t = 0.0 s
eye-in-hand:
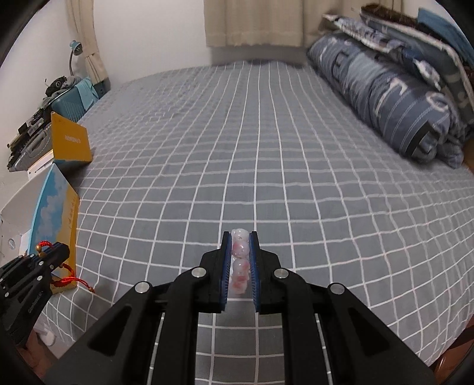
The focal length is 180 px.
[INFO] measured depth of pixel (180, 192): 30.9 cm
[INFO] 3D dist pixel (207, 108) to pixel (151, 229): 47.9 cm
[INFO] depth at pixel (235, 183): 31.7 cm
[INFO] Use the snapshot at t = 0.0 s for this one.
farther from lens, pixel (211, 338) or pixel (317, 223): pixel (317, 223)
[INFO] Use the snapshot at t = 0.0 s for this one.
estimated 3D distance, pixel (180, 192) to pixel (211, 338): 23.7 cm
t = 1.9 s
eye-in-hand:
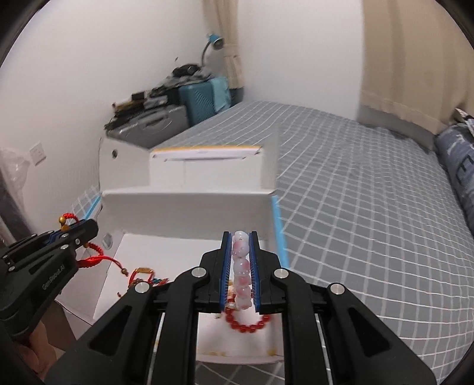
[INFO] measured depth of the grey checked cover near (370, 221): 37.9 cm
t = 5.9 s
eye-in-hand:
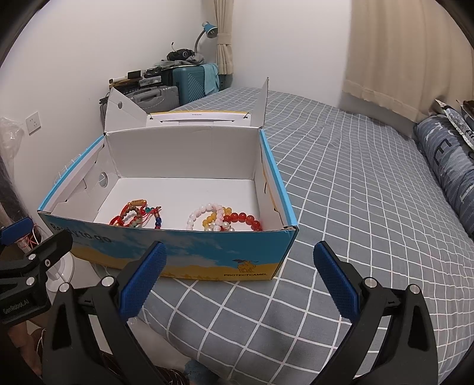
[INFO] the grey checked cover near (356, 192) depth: 39.6 cm
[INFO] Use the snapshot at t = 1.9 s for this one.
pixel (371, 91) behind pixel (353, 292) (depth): 45.1 cm
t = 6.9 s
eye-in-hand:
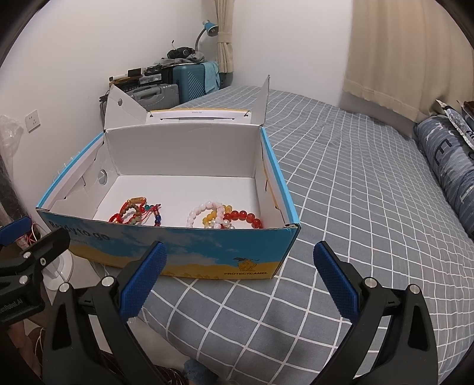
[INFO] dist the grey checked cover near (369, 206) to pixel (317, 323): 30.0 cm
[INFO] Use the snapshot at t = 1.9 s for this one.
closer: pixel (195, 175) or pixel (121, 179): pixel (121, 179)
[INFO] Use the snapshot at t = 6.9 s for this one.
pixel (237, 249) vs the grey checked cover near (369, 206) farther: the grey checked cover near (369, 206)
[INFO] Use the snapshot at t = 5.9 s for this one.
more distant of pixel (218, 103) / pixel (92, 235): pixel (218, 103)
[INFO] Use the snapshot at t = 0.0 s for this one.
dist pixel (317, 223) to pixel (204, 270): 22.0 cm
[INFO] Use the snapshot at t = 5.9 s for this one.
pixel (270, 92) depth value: 111.6 cm
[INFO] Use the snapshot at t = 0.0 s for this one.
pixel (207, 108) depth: 58.4 cm
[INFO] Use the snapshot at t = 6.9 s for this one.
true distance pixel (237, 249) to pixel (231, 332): 10.6 cm
